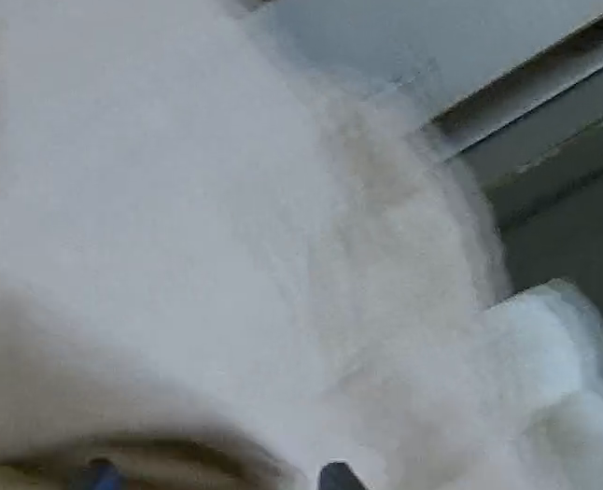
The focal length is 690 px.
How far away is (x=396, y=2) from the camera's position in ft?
6.708

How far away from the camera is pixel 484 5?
205.6 centimetres

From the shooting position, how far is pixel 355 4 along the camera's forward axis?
204.2 centimetres

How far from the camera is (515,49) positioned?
2.121 metres

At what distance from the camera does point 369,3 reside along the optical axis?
204.2 centimetres
